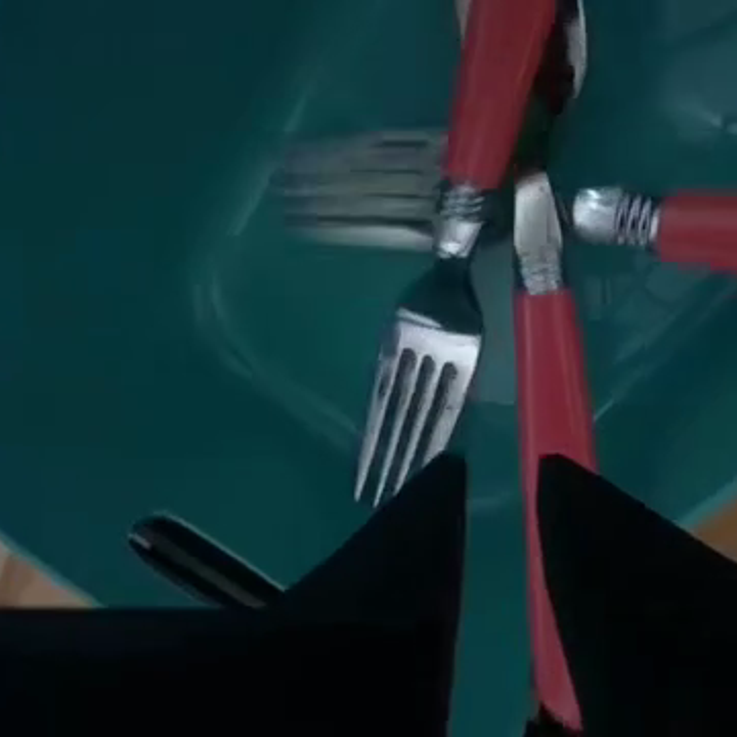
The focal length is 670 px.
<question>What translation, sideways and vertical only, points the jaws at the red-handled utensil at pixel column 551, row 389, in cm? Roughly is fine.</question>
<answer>Right: 1 centimeter; up: 0 centimeters</answer>
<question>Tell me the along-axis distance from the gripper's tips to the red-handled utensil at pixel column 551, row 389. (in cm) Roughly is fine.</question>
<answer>3 centimeters</answer>
